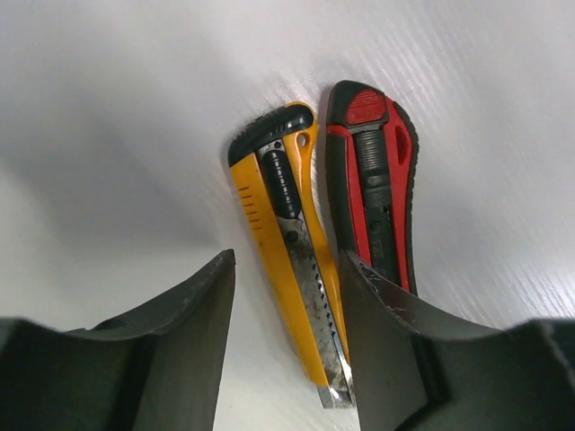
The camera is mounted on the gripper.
The distance from the camera to point <423, 221> minus the distance to point <133, 144> comes out to 3 cm.
The depth at point <392, 96> is 16 cm.
Seen from the camera, point <53, 243> lies at a depth of 14 cm.
Point <53, 243> and point <298, 361> are 12 cm apart.
